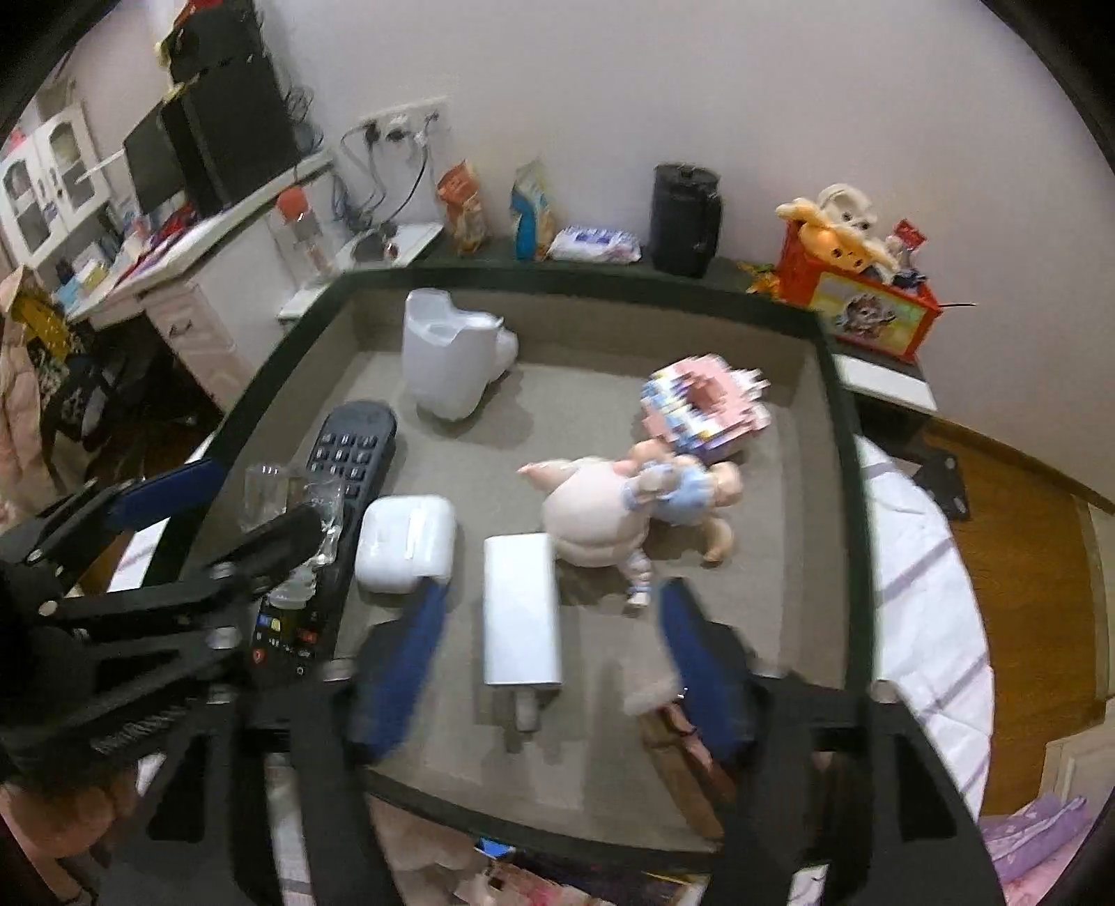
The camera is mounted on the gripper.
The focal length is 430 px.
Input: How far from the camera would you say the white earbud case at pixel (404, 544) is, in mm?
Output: I'd say 163 mm.
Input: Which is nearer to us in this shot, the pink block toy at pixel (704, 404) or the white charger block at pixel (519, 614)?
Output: The nearer one is the white charger block.
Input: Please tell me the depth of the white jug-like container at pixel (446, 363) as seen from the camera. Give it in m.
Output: It's roughly 0.19 m from the lens.
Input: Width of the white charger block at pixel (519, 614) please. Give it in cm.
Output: Around 2 cm, I'd say.
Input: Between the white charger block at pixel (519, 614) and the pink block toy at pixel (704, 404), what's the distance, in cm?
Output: Approximately 12 cm.
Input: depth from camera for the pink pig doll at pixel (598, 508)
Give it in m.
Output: About 0.14 m.
